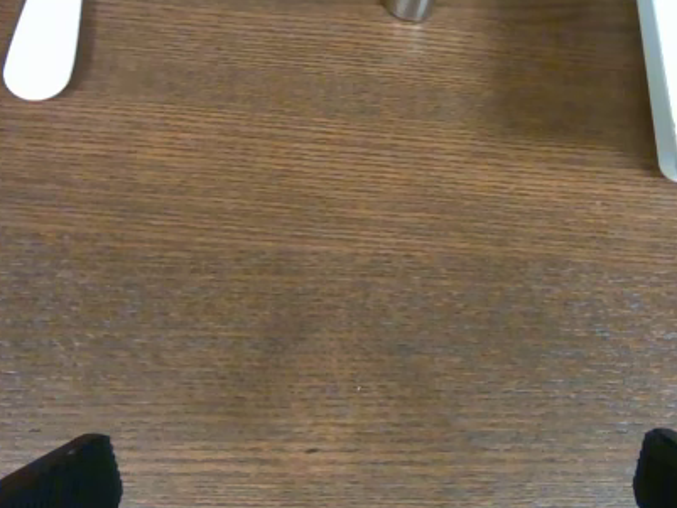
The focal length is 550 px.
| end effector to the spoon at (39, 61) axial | 13 centimeters |
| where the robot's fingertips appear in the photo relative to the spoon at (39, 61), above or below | below |
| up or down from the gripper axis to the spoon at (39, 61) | up |
